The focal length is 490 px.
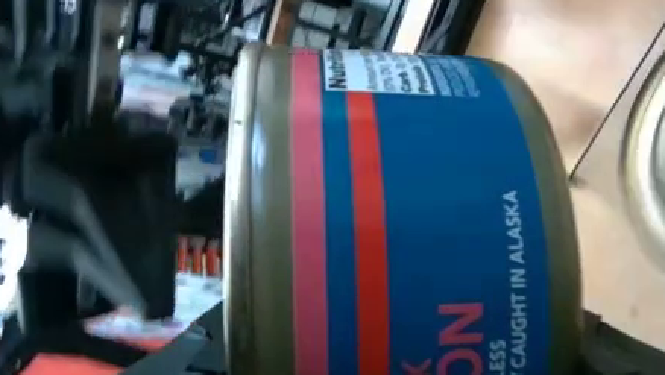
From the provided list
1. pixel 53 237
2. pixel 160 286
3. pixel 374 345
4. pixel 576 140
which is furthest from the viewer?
pixel 576 140

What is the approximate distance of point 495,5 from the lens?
47.9 cm

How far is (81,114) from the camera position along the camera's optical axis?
19.4 cm

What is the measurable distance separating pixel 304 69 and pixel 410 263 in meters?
0.04

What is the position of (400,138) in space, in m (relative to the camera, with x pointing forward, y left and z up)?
(0.070, -0.009, 0.007)

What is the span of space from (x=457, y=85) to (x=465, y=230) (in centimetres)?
2.6

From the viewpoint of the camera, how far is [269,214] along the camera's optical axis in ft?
0.21

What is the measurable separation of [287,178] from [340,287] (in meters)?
0.02

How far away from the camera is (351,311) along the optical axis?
61mm

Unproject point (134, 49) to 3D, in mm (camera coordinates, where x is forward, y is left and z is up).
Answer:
(199, 78, 54)

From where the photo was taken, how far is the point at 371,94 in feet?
0.25

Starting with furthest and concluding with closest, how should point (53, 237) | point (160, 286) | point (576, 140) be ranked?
point (576, 140) > point (53, 237) > point (160, 286)

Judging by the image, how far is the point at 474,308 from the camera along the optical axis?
6.3 cm

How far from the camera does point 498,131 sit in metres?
0.07

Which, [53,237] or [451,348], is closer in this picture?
[451,348]

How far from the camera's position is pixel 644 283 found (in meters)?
0.28

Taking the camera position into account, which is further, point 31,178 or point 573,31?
point 573,31

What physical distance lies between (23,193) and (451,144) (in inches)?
7.85

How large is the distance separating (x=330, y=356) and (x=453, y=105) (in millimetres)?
41

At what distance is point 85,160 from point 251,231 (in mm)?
156

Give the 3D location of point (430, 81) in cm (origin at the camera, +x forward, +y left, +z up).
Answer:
(7.9, -1.6, 1.7)

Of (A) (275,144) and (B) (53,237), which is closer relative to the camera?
(A) (275,144)

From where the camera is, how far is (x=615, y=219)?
30.6cm
